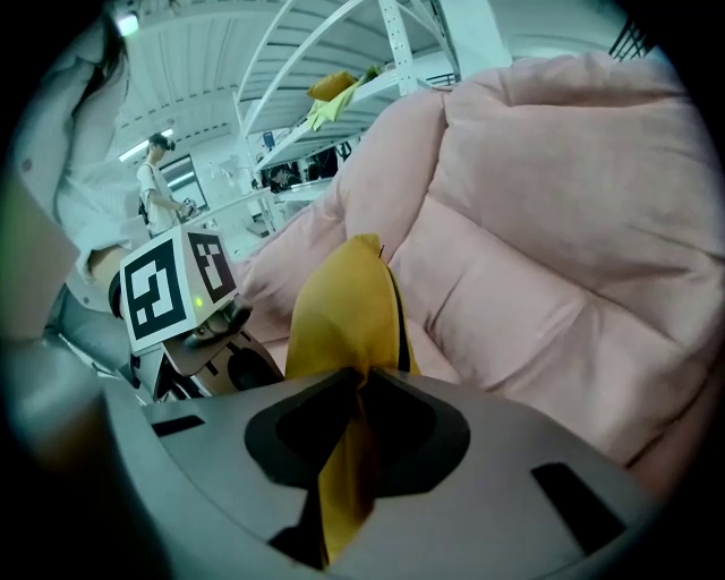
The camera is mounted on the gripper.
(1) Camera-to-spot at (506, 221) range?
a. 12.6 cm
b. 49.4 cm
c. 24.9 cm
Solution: a
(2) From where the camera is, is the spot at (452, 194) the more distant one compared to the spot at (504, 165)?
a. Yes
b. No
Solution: a
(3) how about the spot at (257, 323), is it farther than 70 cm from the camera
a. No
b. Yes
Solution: a
